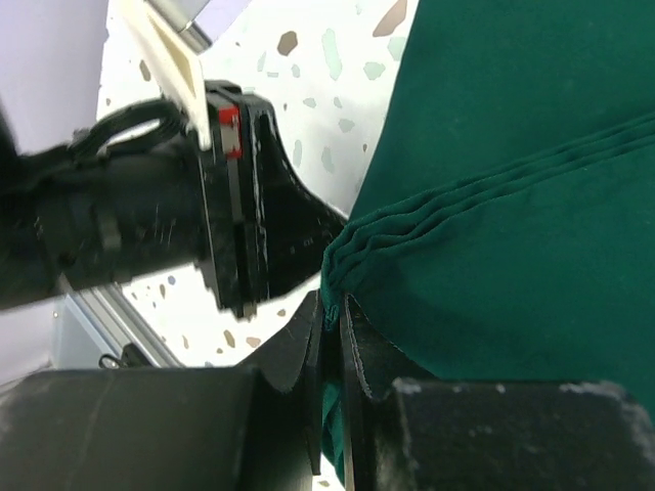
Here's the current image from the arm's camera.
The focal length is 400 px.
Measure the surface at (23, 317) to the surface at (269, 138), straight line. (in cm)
Around 64.8 centimetres, point to point.
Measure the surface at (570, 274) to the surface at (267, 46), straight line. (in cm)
Around 24.7 centimetres, point to point.
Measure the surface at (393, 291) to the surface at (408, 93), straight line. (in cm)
Around 10.9 centimetres, point to point.
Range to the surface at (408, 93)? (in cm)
Somewhere near 20.8 centimetres.
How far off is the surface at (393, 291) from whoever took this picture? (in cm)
About 16.1 centimetres.
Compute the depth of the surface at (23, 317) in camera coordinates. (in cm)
About 60.6 centimetres.
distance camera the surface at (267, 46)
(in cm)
The surface at (267, 46) sits about 28.6 centimetres away.
